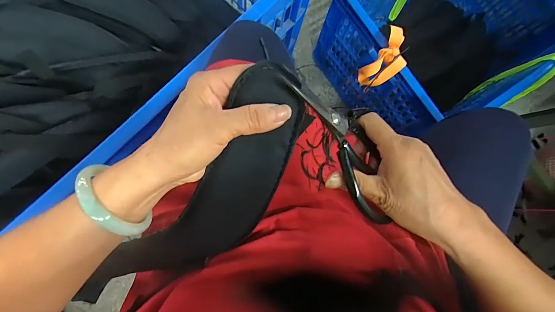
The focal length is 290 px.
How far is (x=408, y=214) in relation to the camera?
25.0 centimetres

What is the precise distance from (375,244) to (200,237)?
19.9 centimetres

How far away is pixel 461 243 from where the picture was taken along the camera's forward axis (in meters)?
0.24

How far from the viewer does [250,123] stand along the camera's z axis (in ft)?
0.71

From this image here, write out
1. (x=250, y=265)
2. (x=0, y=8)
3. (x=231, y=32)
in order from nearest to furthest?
(x=250, y=265), (x=231, y=32), (x=0, y=8)

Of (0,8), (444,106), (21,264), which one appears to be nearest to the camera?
(21,264)

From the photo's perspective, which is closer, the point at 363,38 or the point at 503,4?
the point at 363,38

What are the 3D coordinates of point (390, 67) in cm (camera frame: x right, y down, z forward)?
(22.7, -17.8, 57.6)

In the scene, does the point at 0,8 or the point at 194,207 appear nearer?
the point at 194,207

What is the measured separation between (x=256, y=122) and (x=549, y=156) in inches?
36.13

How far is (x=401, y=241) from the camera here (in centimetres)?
38.6

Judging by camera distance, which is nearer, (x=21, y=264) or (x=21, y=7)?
(x=21, y=264)

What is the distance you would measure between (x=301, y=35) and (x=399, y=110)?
0.42 metres

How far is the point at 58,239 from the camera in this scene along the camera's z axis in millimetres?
221

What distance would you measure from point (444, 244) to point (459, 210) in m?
0.03

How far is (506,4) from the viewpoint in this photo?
0.85m

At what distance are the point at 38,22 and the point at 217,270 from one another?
1.944ft

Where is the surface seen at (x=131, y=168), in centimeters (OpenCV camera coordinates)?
(-11.0, 0.9, 21.5)

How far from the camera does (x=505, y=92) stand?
0.59 metres

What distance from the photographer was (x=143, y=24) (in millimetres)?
692

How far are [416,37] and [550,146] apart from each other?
482mm

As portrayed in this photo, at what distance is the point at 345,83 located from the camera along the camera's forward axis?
825 millimetres

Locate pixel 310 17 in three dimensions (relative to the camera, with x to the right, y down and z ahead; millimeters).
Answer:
(104, -440, 908)
